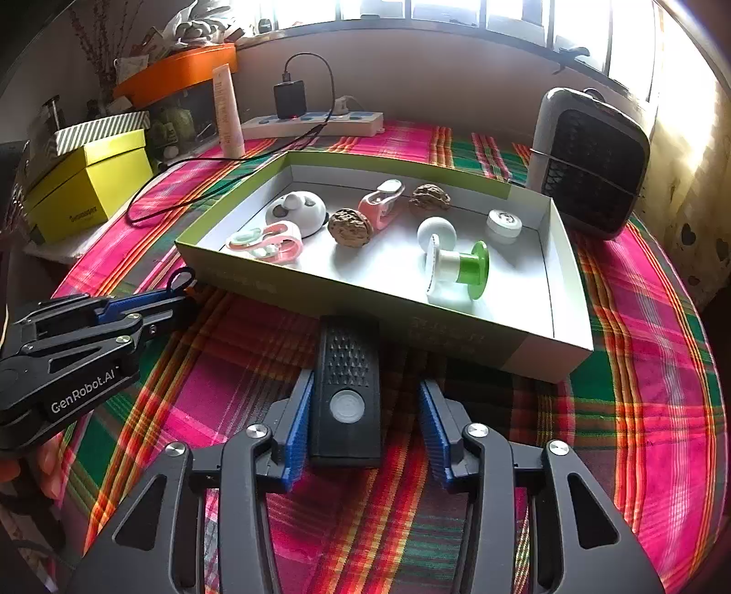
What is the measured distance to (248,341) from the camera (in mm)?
144

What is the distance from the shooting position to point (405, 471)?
0.102 m

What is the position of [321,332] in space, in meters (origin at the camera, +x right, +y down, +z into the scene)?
(-0.018, 0.011, 0.121)

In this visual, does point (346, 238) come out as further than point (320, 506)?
Yes

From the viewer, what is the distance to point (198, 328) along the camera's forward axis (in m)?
0.149

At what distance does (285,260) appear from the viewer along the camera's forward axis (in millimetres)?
178

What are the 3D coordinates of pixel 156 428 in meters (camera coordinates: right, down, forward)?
(-0.110, 0.065, 0.109)

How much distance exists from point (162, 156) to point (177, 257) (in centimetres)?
41.1

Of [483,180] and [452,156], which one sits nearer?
[483,180]

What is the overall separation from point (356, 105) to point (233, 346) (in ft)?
1.521

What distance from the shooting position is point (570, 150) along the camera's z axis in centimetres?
16.0

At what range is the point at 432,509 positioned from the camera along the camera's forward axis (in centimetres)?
9.0

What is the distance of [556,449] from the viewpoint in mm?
62

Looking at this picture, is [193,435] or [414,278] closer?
[193,435]

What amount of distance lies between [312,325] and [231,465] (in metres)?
0.094

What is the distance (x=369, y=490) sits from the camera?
9.7 cm
